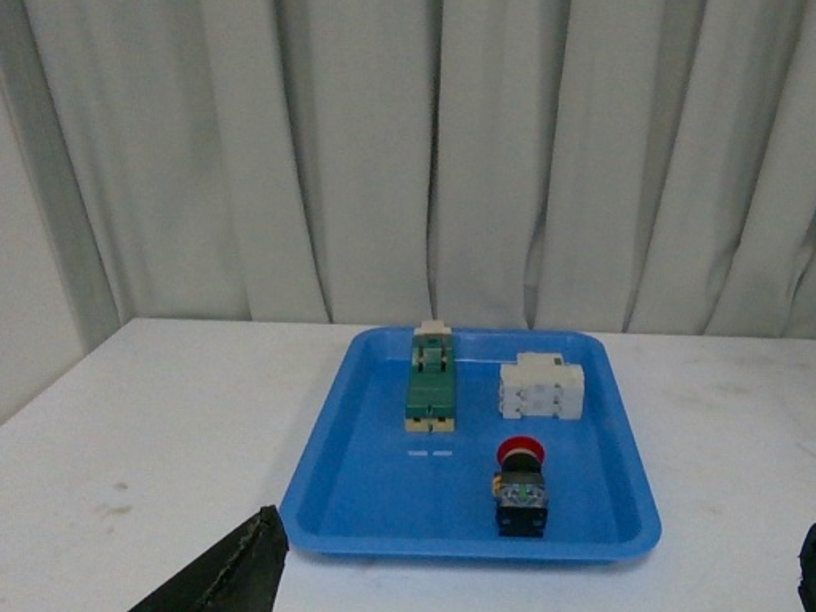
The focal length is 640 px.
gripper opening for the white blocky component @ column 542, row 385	75 mm
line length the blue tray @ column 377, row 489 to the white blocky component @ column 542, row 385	176 mm
